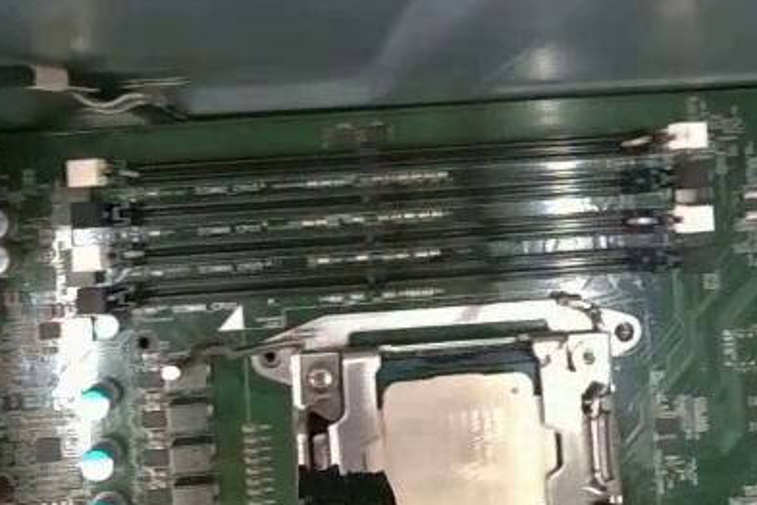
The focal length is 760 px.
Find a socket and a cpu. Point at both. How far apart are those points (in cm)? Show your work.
Socket: at (588, 415), depth ≈ 19.7 cm
Cpu: at (463, 459), depth ≈ 19.4 cm
Offset in the image plane ≈ 3.5 cm
Depth offset = 19.7 - 19.4 = 0.3 cm
Total distance = sqrt(offset in the image plane^2 + depth offset^2) = sqrt(3.5^2 + 0.3^2) = 3.5 cm
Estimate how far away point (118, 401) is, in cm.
19.9
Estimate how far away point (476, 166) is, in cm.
20.3
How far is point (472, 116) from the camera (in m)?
0.203
